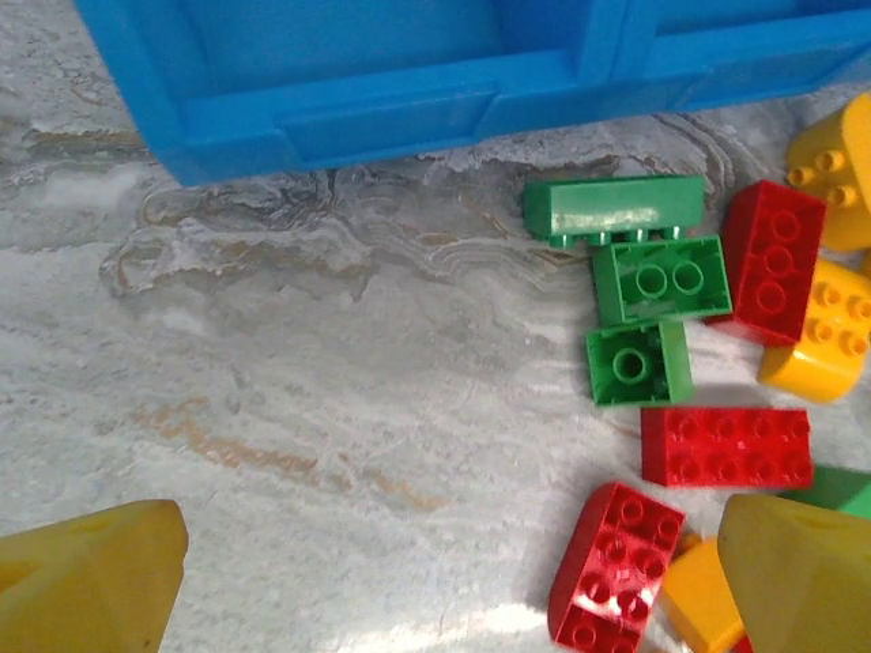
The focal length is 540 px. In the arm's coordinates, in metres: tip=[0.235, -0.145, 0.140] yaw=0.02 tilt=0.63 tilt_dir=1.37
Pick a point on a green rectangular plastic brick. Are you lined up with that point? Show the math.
Green rectangular plastic brick: pixel (640, 361)
Going straight down, the gripper lands at: (401, 466)
Gap right in the picture ≈ 0.093 m
Gap up in the picture ≈ 0.041 m
Picture right, in the arm's axes = (cos(yaw), sin(yaw)) = (cos(0.02), sin(0.02)) = (1.000, 0.020)
Picture up, in the arm's axes = (-sin(yaw), cos(yaw)) = (-0.020, 1.000)
Move = gap right · picture right + gap up · picture up = 0.093 · (1.000, 0.020) + 0.041 · (-0.020, 1.000) = (0.092, 0.043) m
Goal = tip + move = (0.235, -0.145) + (0.092, 0.043) = (0.327, -0.102) m
Distance to move = √(0.092² + 0.043²) = 0.102 m
Lined up (within 0.02 m)? 0.102 ≥ 0.02, so no
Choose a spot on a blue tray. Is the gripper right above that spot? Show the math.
Blue tray: pixel (539, 53)
Going straight down, the gripper lands at: (401, 466)
Gap right in the picture ≈ 0.041 m
Gap up in the picture ≈ 0.140 m
Picture right, in the arm's axes = (cos(yaw), sin(yaw)) = (cos(0.02), sin(0.02)) = (1.000, 0.020)
Picture up, in the arm's axes = (-sin(yaw), cos(yaw)) = (-0.020, 1.000)
Move = gap right · picture right + gap up · picture up = 0.041 · (1.000, 0.020) + 0.140 · (-0.020, 1.000) = (0.038, 0.141) m
Goal = tip + move = (0.235, -0.145) + (0.038, 0.141) = (0.273, -0.004) m
Distance to move = √(0.038² + 0.141²) = 0.146 m
Lined up (within 0.02 m)? 0.146 ≥ 0.02, so no
